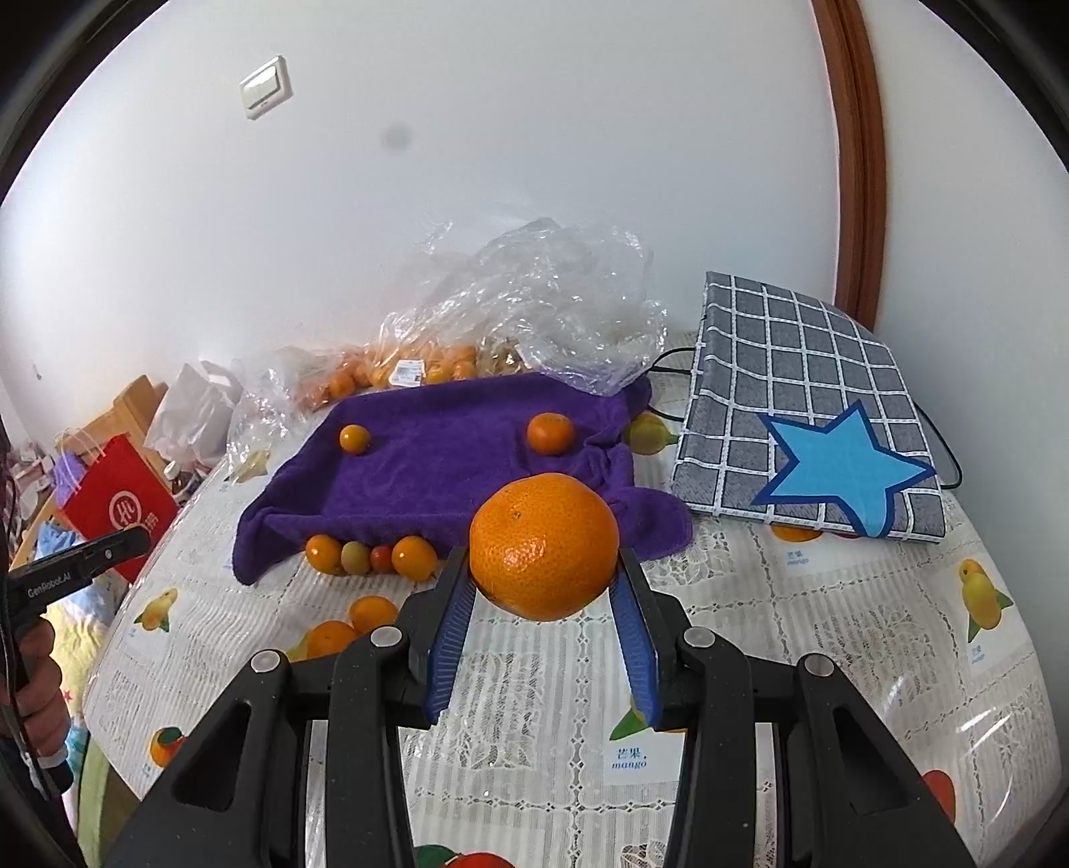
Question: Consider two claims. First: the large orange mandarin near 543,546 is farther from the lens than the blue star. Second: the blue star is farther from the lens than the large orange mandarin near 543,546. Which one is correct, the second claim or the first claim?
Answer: The second claim

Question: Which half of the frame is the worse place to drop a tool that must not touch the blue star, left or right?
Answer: Right

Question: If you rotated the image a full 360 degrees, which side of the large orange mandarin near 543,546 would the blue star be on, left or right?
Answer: Right

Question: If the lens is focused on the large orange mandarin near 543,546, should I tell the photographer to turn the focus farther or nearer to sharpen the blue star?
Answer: Farther

